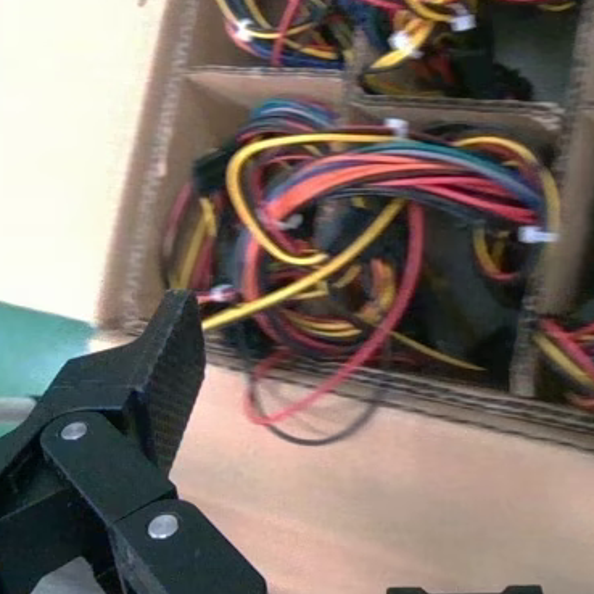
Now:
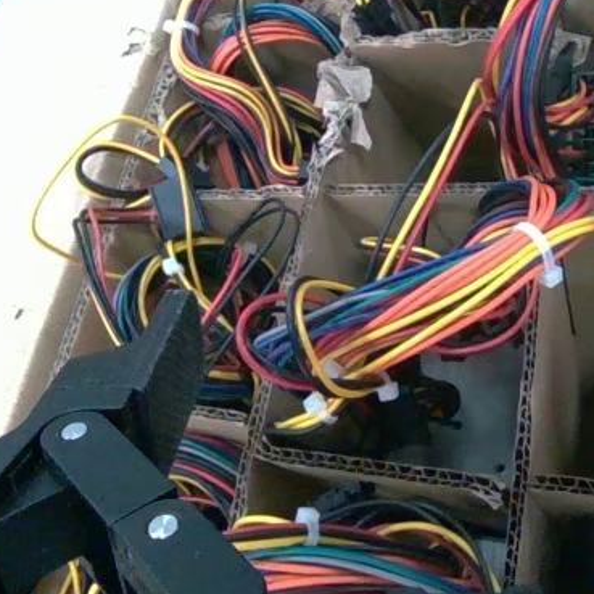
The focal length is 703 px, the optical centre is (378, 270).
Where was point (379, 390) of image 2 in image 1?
[456, 21]
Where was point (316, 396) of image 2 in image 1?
[403, 34]
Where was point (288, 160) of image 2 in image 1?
out of view
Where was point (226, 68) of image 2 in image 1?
out of view
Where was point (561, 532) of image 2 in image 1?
out of view
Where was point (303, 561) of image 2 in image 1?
[393, 155]
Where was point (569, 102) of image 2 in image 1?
out of view
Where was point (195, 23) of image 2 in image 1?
out of view
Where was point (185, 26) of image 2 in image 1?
out of view
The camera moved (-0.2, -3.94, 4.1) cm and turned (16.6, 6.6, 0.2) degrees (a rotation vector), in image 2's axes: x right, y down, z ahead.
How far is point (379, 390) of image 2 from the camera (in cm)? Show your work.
Same point in image 1: (456, 21)
Lens distortion: small
Without the rotation = (456, 21) rotated by (-16.6, -6.6, -0.2) degrees = (372, 235)
Parallax in y = 235 − 390 = -155 px
Pixels from centre = 235 − 270 = -35 px
Depth = (focal length × move down − pixels from centre × move ahead) ÷ parallax = (703 × (-3.94) − (-35) × 4.1) ÷ (-155) = (-2769.82 − (-143.5)) ÷ (-155) = -2626.32 ÷ (-155) = 16.9 cm
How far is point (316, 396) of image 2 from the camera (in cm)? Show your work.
Same point in image 1: (403, 34)
Lens distortion: small
Without the rotation = (403, 34) rotated by (-16.6, -6.6, -0.2) degrees = (322, 246)
Parallax in y = 246 − 396 = -150 px
Pixels from centre = 246 − 270 = -24 px
Depth = (focal length × move down − pixels from centre × move ahead) ÷ parallax = (703 × (-3.94) − (-24) × 4.1) ÷ (-150) = (-2769.82 − (-98.4)) ÷ (-150) = -2671.42 ÷ (-150) = 17.8 cm
